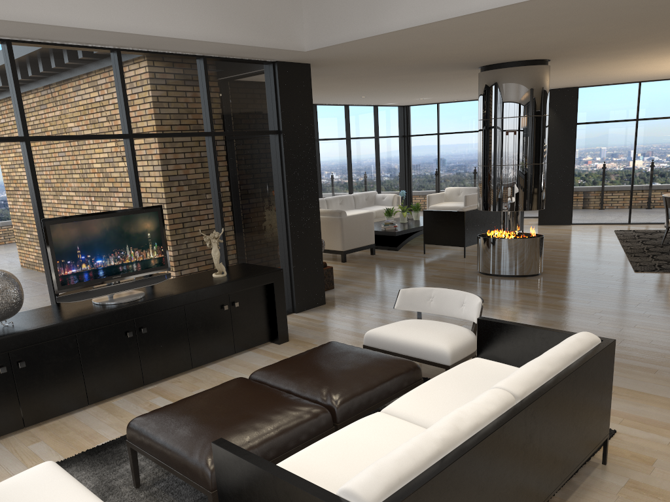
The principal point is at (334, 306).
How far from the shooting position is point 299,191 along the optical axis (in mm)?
6475

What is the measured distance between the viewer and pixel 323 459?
252 centimetres

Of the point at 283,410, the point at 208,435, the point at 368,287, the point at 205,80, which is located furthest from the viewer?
the point at 368,287

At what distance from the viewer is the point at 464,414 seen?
222cm

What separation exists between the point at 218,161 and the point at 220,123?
1.21 ft

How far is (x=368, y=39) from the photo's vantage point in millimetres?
5120

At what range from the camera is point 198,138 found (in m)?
5.58

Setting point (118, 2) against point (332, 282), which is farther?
point (332, 282)

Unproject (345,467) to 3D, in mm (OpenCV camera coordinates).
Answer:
(43, 682, 2449)

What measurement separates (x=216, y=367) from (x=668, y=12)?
15.8 ft

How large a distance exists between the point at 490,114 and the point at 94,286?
537 cm

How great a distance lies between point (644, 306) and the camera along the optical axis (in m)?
6.18

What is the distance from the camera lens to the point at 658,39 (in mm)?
6093

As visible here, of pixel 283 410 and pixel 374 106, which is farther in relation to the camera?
pixel 374 106

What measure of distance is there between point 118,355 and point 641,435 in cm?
375

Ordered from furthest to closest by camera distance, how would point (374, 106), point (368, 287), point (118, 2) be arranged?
point (374, 106) > point (368, 287) > point (118, 2)

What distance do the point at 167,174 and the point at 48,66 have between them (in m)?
1.27

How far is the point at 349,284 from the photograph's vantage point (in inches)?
316

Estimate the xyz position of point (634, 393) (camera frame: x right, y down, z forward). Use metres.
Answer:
(2.16, 0.62, 4.15)

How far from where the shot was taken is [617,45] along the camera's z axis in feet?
20.8

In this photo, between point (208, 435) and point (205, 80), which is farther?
point (205, 80)

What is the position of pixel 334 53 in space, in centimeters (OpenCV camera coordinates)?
(0, -252, 574)

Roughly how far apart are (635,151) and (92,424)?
36.8 ft
